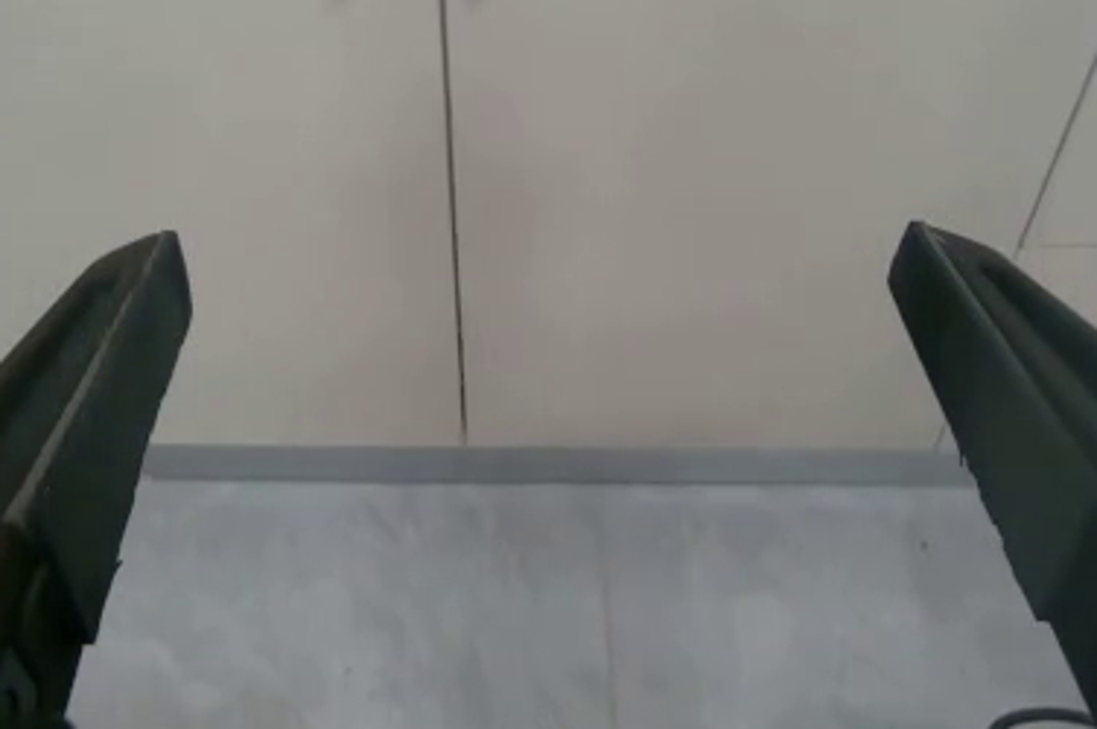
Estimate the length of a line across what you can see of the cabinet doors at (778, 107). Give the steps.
Actual span: about 39.1 cm
Endpoints: (456, 107), (1066, 107)
Span in the image = 1066 - 456 = 610 px
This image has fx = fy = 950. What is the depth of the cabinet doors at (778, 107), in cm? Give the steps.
Depth = focal length * actual span / span in the image = 950 * 39.1 / 610 = 60.9 cm
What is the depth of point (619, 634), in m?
0.801
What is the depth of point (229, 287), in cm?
71.6
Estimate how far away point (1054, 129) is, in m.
0.610
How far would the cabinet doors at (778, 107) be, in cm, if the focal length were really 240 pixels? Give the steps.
Depth = focal length * actual span / span in the image = 240 * 39.1 / 610 = 15.4 cm
